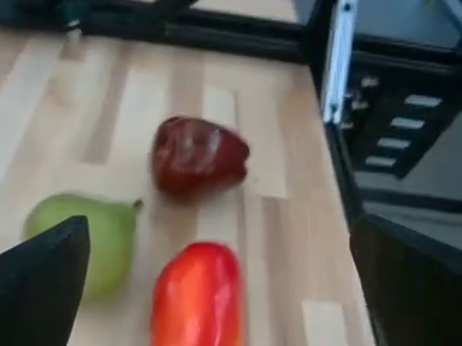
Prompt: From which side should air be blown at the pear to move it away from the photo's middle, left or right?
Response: Right.

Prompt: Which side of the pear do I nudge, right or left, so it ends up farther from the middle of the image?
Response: Right.

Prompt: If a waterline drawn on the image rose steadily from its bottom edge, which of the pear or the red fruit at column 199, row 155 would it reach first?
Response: The pear.

